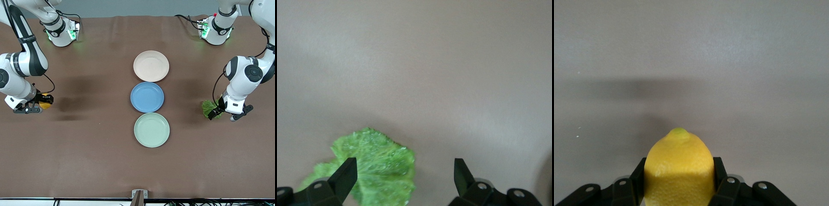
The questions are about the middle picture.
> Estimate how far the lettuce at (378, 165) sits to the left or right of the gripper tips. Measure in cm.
4 cm left
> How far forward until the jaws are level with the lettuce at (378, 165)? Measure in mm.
64 mm
